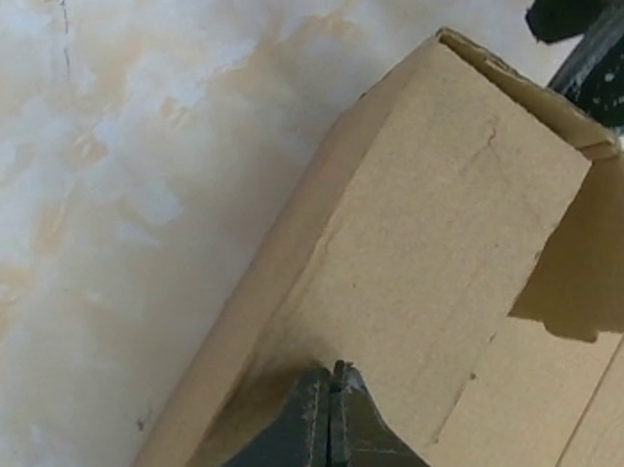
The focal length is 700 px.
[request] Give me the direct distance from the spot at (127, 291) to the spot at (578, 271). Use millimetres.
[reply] about 138 millimetres
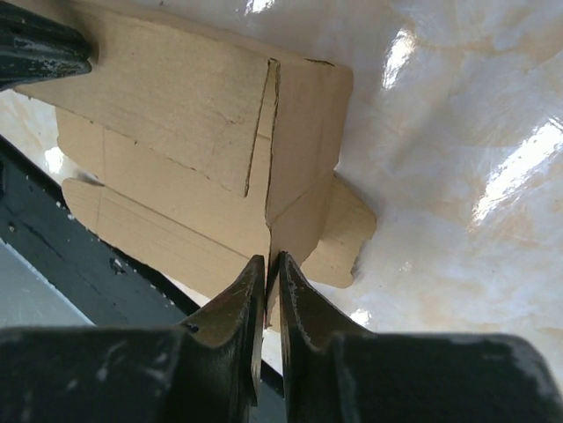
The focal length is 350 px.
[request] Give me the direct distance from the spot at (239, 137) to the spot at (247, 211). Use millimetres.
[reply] about 124 millimetres
